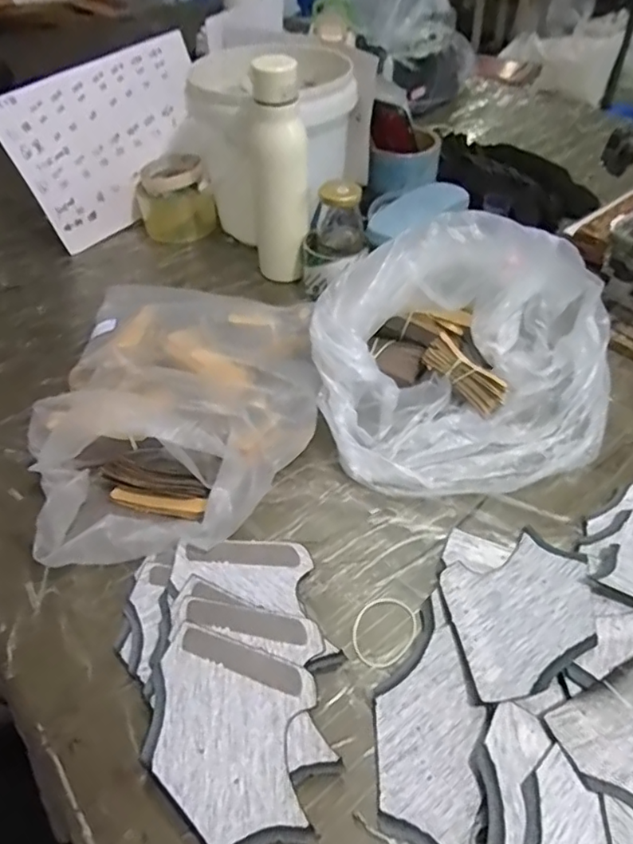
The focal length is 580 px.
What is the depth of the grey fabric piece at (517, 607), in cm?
41.2
